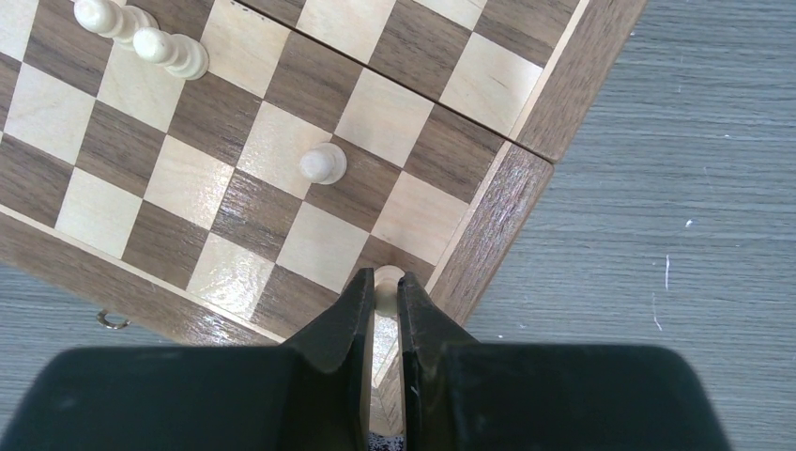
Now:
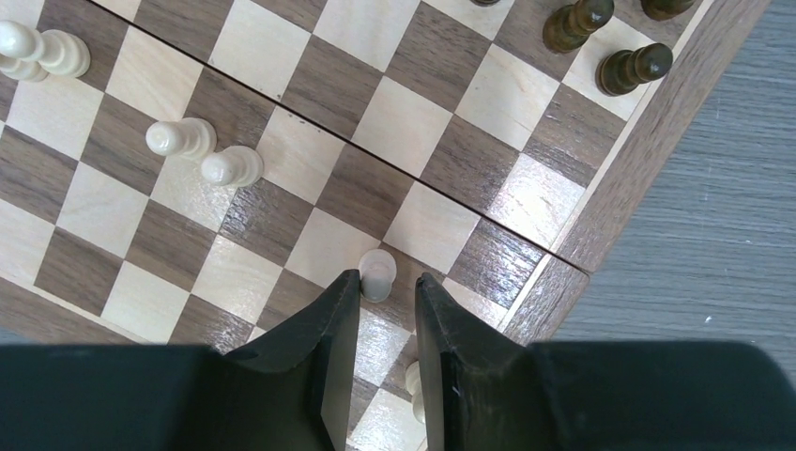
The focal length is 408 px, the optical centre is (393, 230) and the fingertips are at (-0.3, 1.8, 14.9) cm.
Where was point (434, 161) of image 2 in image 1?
[382, 45]
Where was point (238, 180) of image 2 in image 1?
[179, 65]
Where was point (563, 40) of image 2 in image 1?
out of view
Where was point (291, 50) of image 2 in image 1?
out of view
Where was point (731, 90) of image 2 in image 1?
out of view
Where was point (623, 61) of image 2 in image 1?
out of view
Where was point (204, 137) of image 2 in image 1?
[143, 25]
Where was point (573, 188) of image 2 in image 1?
[529, 68]
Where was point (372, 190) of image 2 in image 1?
[320, 80]
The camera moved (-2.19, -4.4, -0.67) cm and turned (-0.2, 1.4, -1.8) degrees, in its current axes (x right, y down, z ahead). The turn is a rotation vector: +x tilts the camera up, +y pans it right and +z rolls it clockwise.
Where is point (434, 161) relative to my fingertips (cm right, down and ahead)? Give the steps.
Same point in image 1: (382, 45)
Lens distortion: small
Corrected for the turn = (382, 45) rotated by (0.2, -1.4, 1.8) degrees = (378, 43)
Shift in y = 43 - 161 = -118 px
Pixels from centre = 43 - 230 = -187 px
Depth = (focal length · move down - pixels from centre · move ahead) / shift = (408 · (-4.4) - (-187) · (-0.67)) / (-118) = (-1795.2 - 125.29) / (-118) = -1920.49 / (-118) = 16.3 cm
Right of the camera = (x - centre x) · depth / focal length = (434 - 393) · 16.3 / 408 = 1.6 cm
Down from the camera = (y - centre y) · depth / focal length = (161 - 230) · 16.3 / 408 = -2.8 cm
From the fingertips = (right, down, depth) - fingertips = (1.6, -2.8, 16.3) - (-0.3, 1.8, 14.9) = (1.9, -4.6, 1.4) cm
Is that point where the fingertips would close? no
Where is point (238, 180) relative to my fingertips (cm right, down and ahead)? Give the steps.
Same point in image 1: (179, 65)
Lens distortion: small
Corrected for the turn = (179, 65) rotated by (0.2, -1.4, 1.8) degrees = (171, 54)
Shift in y = 54 - 180 = -126 px
Pixels from centre = 54 - 230 = -176 px
Depth = (focal length · move down - pixels from centre · move ahead) / shift = (408 · (-4.4) - (-176) · (-0.67)) / (-126) = (-1795.2 - 117.92) / (-126) = -1913.12 / (-126) = 15.2 cm
Right of the camera = (x - centre x) · depth / focal length = (238 - 393) · 15.2 / 408 = -5.8 cm
Down from the camera = (y - centre y) · depth / focal length = (180 - 230) · 15.2 / 408 = -1.9 cm
From the fingertips = (right, down, depth) - fingertips = (-5.8, -1.9, 15.2) - (-0.3, 1.8, 14.9) = (-5.5, -3.7, 0.3) cm
Is that point where the fingertips would close? no
